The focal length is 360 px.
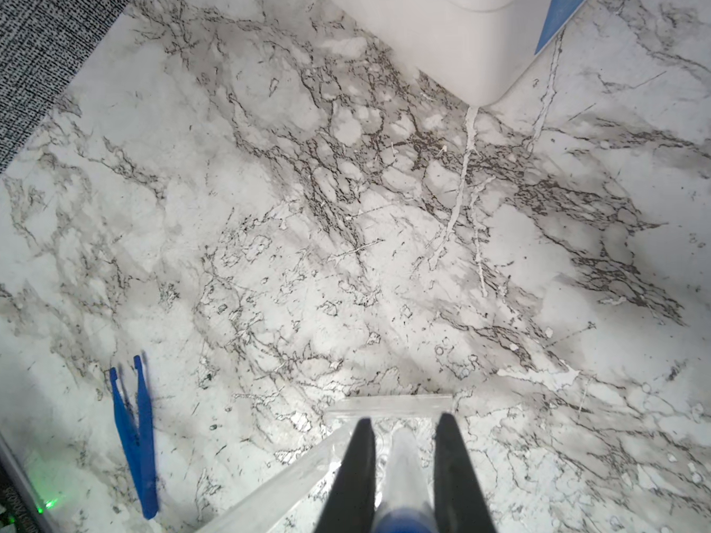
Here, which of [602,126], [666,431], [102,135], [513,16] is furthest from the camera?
[102,135]

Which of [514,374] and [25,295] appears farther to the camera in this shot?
[25,295]

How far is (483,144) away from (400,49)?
0.095m

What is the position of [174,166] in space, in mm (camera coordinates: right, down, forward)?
(-157, -84, 330)

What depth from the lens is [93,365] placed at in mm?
328

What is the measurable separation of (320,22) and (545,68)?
19.2cm

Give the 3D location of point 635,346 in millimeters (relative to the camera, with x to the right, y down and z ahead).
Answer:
(169, 45, 198)

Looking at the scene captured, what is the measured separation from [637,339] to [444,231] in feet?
0.439

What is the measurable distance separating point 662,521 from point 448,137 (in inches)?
9.93

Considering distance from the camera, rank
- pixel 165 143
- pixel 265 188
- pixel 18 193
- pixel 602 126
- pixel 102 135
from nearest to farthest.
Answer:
pixel 602 126, pixel 265 188, pixel 165 143, pixel 102 135, pixel 18 193

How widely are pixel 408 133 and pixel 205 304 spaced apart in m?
0.203

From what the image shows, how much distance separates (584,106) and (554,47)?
0.049 meters

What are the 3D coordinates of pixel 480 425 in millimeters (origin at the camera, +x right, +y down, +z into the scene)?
(80, 94, 223)

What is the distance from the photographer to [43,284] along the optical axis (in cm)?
35.9

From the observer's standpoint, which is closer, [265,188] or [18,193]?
[265,188]

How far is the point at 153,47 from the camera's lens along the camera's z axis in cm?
35.8

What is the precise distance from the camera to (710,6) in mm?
201

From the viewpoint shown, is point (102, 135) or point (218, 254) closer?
point (218, 254)

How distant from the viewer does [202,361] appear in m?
0.295

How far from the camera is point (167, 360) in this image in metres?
0.305

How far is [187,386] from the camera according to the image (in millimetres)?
296

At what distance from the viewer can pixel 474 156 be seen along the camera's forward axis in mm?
243

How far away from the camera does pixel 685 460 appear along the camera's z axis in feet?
0.608
